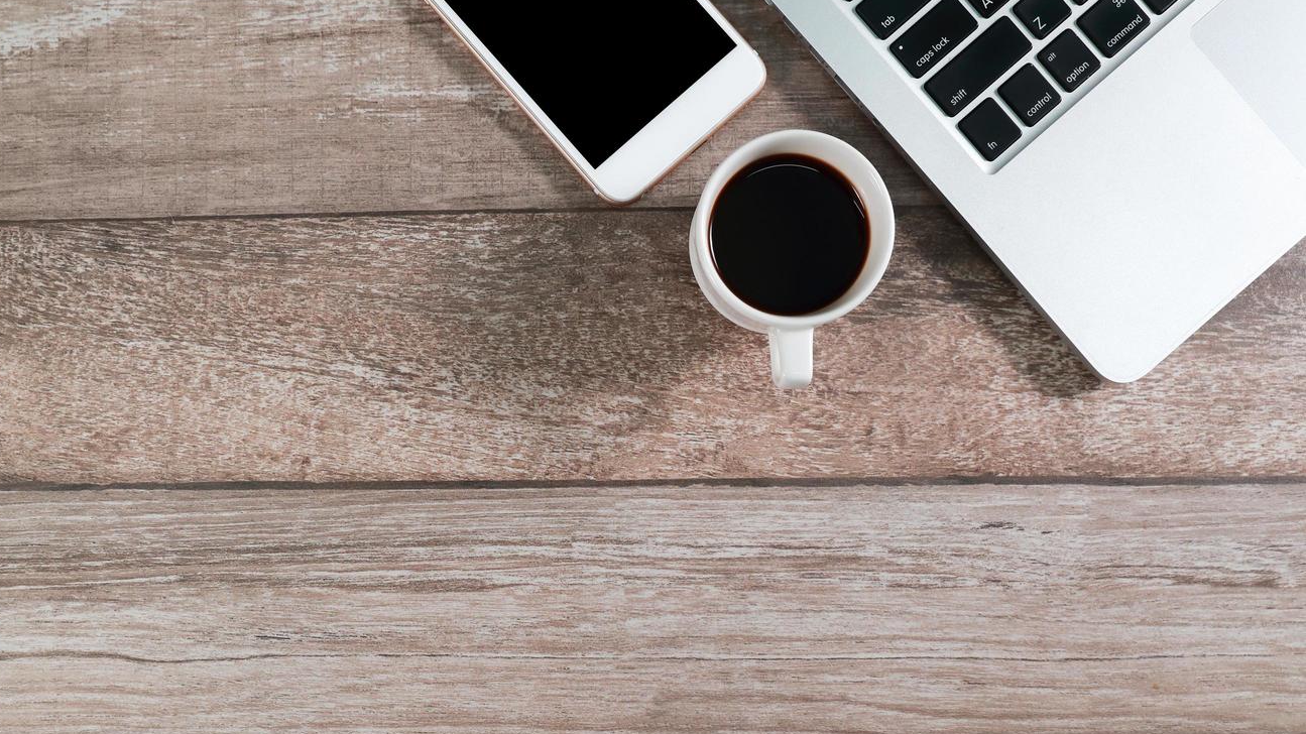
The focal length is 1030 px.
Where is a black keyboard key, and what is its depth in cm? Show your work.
Position in the image: (977, 67)
Opposite edges: (936, 104), (1021, 29)
Size in pixels = √((1021 − 936)² + (104 − 29)²) = 113 px
Physical size ≈ 4.0 cm
Distance from the camera = focal length × physical size / size in pixels = 1030 × 4.0 / 113 = 36.5 cm
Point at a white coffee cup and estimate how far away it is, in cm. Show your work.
Position in the image: (801, 325)
Opposite edges: (772, 378), (822, 135)
Size in pixels = √((822 − 772)² + (378 − 135)²) = 248 px
Physical size ≈ 8.3 cm
Distance from the camera = focal length × physical size / size in pixels = 1030 × 8.3 / 248 = 34.5 cm
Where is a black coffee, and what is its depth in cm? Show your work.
Position in the image: (789, 234)
Opposite edges: (744, 169), (833, 300)
Size in pixels = √((833 − 744)² + (300 − 169)²) = 158 px
Physical size ≈ 5.6 cm
Distance from the camera = focal length × physical size / size in pixels = 1030 × 5.6 / 158 = 36.5 cm
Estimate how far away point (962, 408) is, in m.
0.40
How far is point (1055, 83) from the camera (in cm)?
36.4
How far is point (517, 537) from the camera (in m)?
0.40
